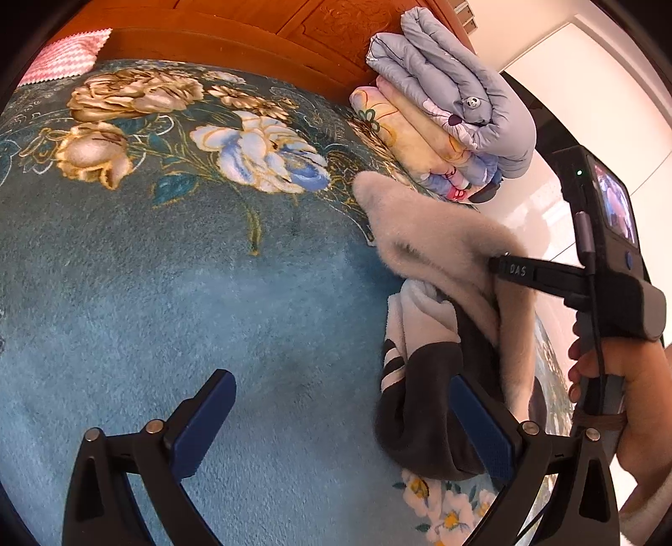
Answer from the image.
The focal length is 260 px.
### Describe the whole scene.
A bed with a blue-green floral cover is seen from a gripper whose two jaws reach in from the bottom edge. Folded bedding is stacked near a carved wooden headboard, and a beige and dark grey garment lies on the bed. On the right, a hand holds a black handheld device with a small screen.

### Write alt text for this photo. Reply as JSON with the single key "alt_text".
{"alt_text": "Gripper jaws above a floral bed cover, with a crumpled garment, folded bedding and a hand holding a black device"}

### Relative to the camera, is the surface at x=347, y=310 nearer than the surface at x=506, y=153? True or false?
true

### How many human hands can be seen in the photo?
One hand

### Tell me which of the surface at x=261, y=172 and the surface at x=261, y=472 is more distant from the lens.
the surface at x=261, y=172

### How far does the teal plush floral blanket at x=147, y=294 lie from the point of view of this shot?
121mm

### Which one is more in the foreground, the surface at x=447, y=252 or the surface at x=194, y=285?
the surface at x=194, y=285

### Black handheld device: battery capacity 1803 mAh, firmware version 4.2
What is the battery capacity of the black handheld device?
The black handheld device has a battery capacity of 1803 mAh.

